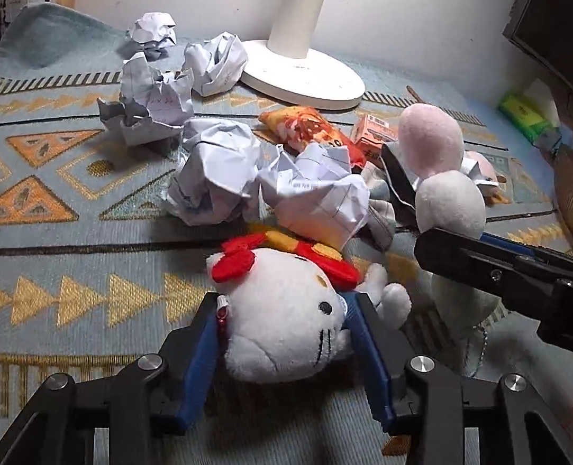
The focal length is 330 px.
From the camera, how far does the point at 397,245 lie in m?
0.208

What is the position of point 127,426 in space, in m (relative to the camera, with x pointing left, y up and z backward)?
(0.033, -0.042, -0.054)

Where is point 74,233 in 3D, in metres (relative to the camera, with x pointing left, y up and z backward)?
(0.115, -0.002, -0.148)

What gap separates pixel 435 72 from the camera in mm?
482

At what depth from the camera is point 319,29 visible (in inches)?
15.20

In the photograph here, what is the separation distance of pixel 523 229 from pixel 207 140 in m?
0.316

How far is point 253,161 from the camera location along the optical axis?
0.148 metres

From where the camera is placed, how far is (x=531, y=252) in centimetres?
13.1

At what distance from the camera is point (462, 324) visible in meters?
0.145

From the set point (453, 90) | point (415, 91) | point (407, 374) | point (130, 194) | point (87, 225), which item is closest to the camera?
point (407, 374)

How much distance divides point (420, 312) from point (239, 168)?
130mm

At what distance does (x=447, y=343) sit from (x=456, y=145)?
0.372 feet

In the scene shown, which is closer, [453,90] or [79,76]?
[79,76]

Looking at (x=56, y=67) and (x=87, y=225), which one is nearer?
(x=87, y=225)

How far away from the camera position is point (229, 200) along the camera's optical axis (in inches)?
5.60

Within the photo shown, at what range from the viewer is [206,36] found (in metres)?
0.354

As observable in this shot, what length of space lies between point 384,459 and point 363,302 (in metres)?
0.081
